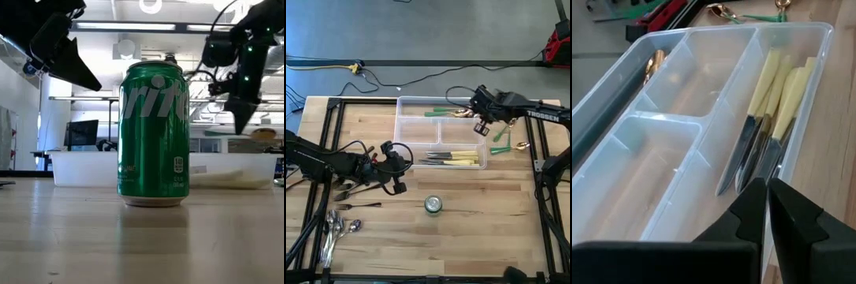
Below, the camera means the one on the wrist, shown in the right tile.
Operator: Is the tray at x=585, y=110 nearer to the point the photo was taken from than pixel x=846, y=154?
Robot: no
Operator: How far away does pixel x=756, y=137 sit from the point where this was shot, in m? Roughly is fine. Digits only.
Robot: 0.30
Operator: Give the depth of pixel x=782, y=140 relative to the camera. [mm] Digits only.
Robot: 284
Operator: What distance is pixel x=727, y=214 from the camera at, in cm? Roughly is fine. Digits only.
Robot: 7
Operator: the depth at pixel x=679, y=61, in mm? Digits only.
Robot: 415
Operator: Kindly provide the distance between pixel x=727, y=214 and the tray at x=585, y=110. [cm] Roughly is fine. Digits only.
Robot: 41
